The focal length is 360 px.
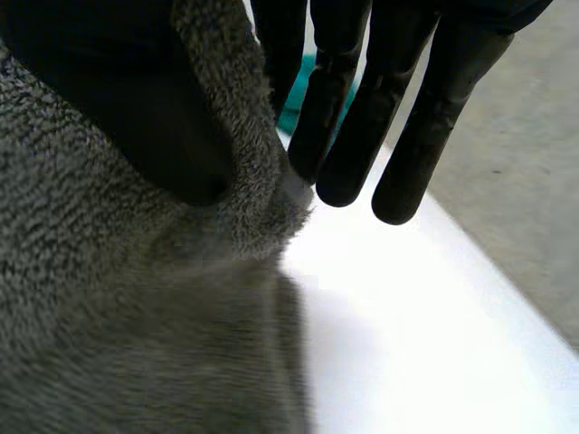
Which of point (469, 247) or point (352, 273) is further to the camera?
point (469, 247)

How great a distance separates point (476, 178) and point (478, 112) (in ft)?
0.389

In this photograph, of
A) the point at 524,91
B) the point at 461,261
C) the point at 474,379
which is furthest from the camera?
the point at 524,91

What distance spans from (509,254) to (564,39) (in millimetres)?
328

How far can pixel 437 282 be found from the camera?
0.362 m

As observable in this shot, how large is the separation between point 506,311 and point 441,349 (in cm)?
19.5

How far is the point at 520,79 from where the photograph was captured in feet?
1.843

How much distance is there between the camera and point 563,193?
0.486 m

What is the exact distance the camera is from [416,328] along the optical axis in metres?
0.275

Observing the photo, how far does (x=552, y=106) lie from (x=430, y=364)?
475 millimetres

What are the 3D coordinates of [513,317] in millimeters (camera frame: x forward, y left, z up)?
(409, -263, -120)

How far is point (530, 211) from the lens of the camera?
0.514 m

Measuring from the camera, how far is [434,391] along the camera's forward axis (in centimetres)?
23.0

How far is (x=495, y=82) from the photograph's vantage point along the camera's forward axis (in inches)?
23.39

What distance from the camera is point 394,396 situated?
0.207 metres

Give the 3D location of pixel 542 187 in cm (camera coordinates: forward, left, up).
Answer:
(50.7, -36.8, 3.8)

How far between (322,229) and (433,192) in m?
0.414

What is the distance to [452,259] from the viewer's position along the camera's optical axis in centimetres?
44.7

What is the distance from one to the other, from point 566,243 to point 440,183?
219 mm

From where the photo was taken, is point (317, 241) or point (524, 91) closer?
point (317, 241)

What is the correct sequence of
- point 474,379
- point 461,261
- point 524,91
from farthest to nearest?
point 524,91 > point 461,261 > point 474,379

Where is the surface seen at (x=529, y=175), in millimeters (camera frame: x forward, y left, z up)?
(525, -362, 57)

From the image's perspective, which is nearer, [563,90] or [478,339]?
[478,339]
